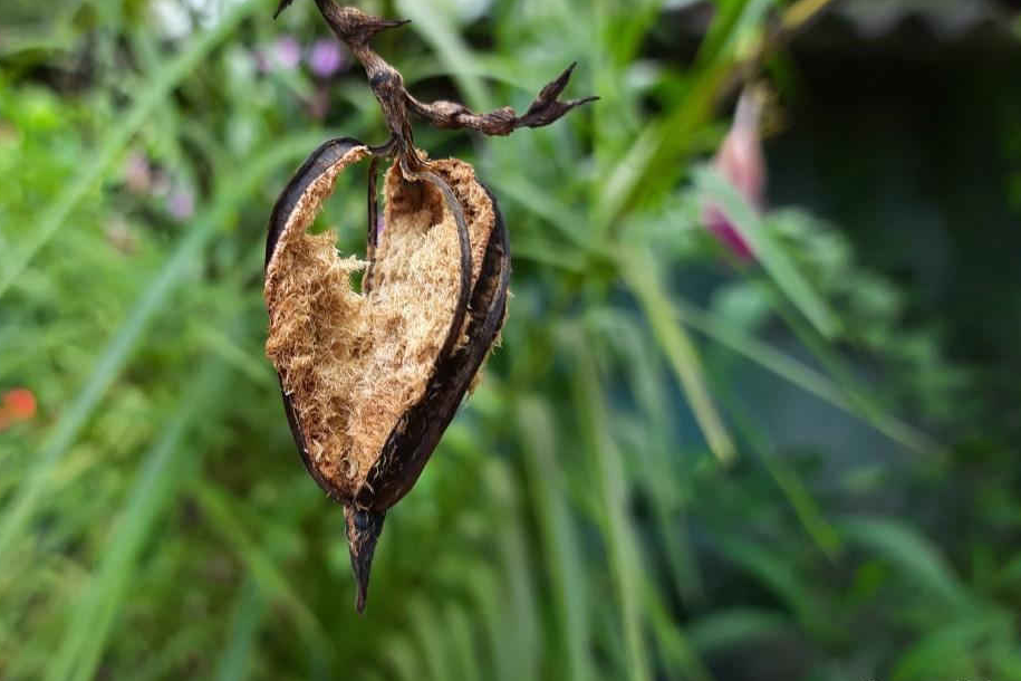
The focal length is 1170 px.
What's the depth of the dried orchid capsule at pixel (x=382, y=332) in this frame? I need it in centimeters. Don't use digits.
Thirteen centimetres
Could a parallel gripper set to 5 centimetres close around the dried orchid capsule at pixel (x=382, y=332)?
Yes
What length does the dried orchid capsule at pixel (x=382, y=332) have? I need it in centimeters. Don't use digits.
Five centimetres
